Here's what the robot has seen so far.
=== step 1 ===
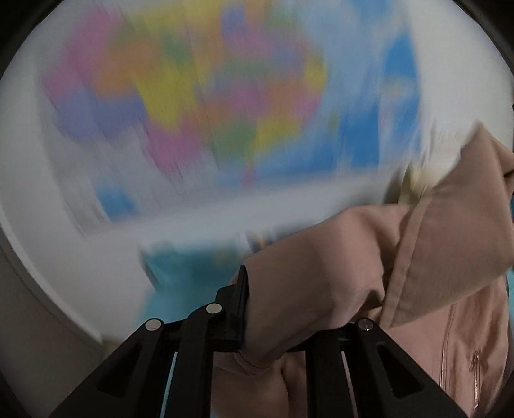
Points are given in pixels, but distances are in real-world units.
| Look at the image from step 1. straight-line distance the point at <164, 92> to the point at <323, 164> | 32.7 cm |
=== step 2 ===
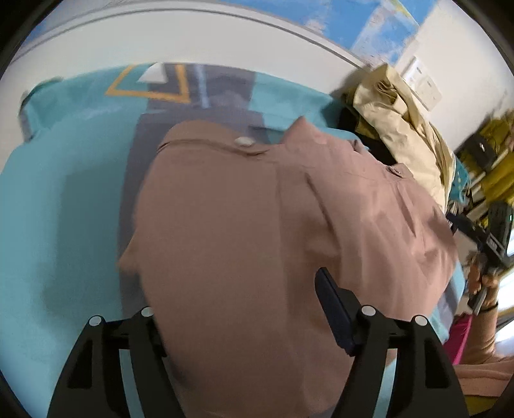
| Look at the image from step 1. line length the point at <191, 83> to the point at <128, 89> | 13.1 cm |
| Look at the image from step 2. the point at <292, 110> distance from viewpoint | 32.7 cm |
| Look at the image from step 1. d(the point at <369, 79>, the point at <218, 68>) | 28.2 cm |
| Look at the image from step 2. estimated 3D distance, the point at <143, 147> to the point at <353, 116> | 38.8 cm |
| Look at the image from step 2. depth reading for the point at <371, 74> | 27.0 cm |
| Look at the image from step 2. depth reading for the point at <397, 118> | 26.9 cm |
